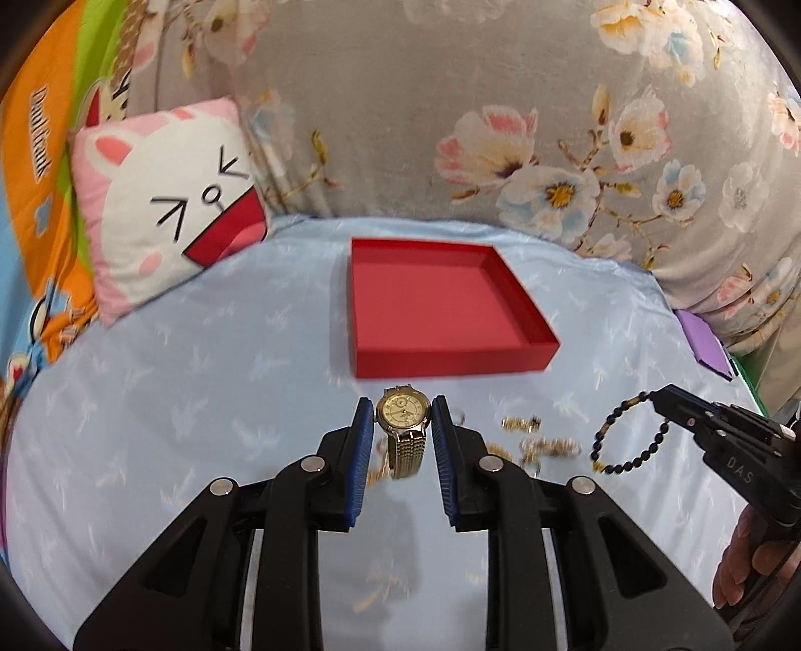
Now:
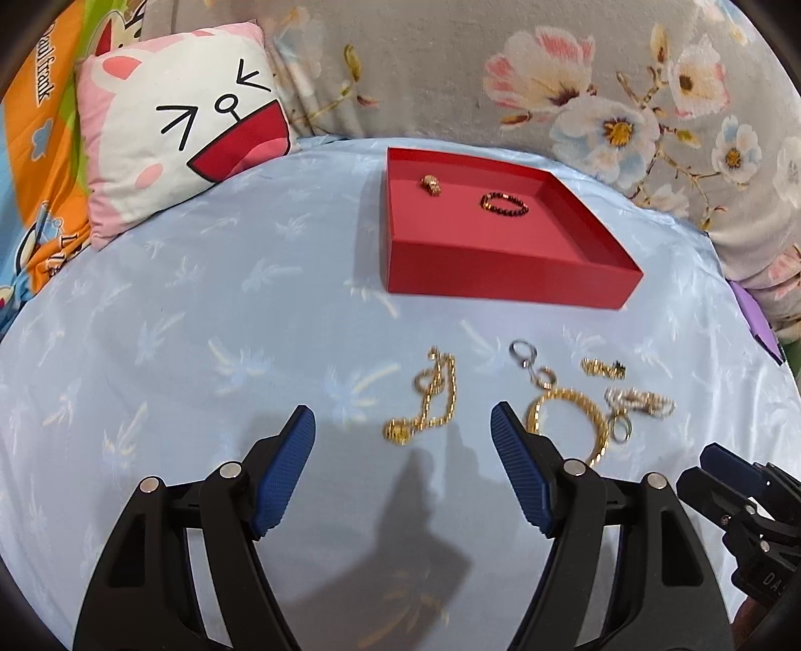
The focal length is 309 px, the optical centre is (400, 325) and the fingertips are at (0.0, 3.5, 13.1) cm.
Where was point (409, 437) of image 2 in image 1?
[375, 483]
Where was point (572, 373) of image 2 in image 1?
[493, 430]
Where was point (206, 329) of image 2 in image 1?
[227, 411]
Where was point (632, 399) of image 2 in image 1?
[542, 446]
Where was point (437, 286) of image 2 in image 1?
[391, 373]
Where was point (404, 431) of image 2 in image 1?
[372, 479]
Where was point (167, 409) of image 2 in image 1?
[209, 471]
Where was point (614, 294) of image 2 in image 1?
[537, 361]
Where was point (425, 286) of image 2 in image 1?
[383, 374]
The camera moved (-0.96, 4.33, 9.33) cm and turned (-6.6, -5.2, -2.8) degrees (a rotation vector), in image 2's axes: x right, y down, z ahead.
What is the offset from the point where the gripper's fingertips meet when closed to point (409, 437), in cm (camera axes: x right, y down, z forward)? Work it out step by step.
Match in image 1: (375, 483)
Lens distortion: too large to triangulate
Estimated depth ≈ 15.7 cm
Right of the camera ≈ 0.5 cm
Down from the camera ≈ 6.0 cm
Offset = (right, down, depth) − fingertips = (0.5, 6.0, 15.7) − (0.0, 3.5, 13.1) = (0.5, 2.5, 2.6) cm
Would the fingertips close on that exact spot? no
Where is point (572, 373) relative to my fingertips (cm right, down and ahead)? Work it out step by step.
Match in image 1: (493, 430)
Lens distortion: too large to triangulate
Estimated depth ≈ 19.9 cm
Right of the camera ≈ 12.6 cm
Down from the camera ≈ 3.5 cm
Offset = (right, down, depth) − fingertips = (12.6, 3.5, 19.9) − (0.0, 3.5, 13.1) = (12.6, 0.0, 6.8) cm
Would the fingertips close on that exact spot? no
